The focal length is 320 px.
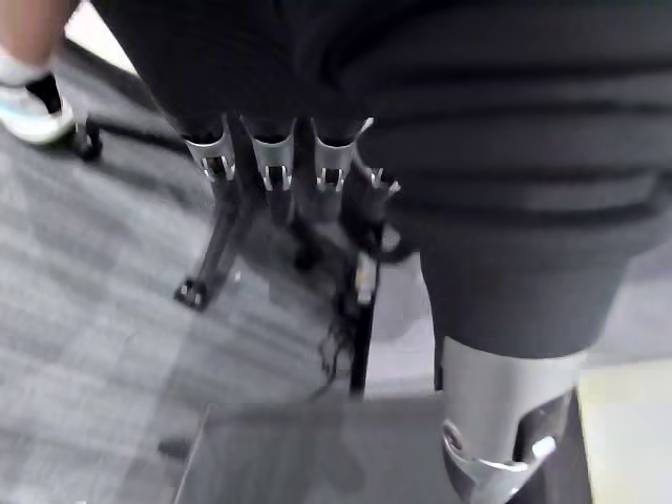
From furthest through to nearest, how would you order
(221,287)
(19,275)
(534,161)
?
(221,287) → (19,275) → (534,161)

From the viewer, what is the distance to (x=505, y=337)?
0.063 m

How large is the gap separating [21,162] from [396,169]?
2.508ft

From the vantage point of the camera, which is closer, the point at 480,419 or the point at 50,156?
the point at 480,419

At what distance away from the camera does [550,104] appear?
4.1 centimetres

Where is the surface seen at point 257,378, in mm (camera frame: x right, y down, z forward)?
(-194, 268, 725)

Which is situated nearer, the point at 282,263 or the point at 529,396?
the point at 529,396

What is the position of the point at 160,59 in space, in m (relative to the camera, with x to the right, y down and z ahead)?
(-0.036, -0.040, 0.063)

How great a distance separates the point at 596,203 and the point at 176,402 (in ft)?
2.372

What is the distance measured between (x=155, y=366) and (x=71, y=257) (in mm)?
245

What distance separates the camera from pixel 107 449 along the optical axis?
0.530m

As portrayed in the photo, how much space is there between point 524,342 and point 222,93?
8.0 centimetres

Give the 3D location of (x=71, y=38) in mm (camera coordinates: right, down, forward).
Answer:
(-506, -417, 587)

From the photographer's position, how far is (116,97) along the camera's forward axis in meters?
0.684

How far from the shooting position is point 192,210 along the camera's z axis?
72.7 cm

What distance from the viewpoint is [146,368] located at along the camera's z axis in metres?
0.594

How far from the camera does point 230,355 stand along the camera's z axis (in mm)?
698

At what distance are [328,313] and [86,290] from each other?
0.547 metres

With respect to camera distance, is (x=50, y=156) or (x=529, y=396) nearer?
(x=529, y=396)

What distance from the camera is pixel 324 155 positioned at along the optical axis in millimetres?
126

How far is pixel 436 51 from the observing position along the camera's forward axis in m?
0.043

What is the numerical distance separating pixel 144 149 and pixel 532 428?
82.6 cm

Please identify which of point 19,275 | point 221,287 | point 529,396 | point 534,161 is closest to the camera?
point 534,161
